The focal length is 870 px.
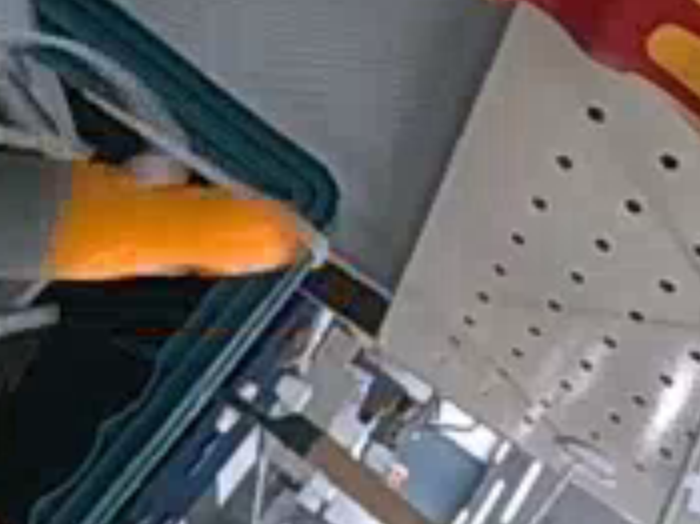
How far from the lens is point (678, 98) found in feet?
0.460

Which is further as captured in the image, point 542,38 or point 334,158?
point 334,158

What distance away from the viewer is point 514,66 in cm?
28.8

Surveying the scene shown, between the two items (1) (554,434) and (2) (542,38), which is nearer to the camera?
(2) (542,38)

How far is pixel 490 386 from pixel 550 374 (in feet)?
0.186

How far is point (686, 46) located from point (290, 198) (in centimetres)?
11.0

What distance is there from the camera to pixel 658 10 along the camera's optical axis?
0.443 ft

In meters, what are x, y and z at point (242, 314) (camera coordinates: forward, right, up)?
(0.203, -0.024, -0.012)

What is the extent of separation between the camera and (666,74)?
0.139 metres

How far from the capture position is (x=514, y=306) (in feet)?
1.310

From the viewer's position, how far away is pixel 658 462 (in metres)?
0.429

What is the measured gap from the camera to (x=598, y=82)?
270 mm

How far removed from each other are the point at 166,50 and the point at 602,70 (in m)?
0.133

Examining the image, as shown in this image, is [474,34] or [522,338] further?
[522,338]

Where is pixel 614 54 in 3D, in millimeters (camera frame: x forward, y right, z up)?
(143, 45, 35)

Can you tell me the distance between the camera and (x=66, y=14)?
0.220 metres

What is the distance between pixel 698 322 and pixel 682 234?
49mm
